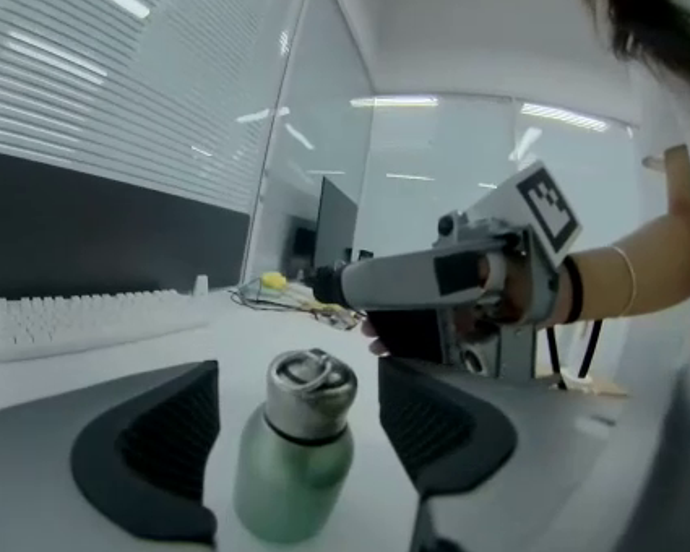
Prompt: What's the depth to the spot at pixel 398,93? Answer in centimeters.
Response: ~179.8 centimeters

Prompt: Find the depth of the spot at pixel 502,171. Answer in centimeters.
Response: ~166.9 centimeters

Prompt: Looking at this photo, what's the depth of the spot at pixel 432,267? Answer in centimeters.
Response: ~12.5 centimeters

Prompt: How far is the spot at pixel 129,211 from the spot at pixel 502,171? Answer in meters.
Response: ~2.214 meters

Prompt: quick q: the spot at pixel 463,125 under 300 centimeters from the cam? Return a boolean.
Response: True

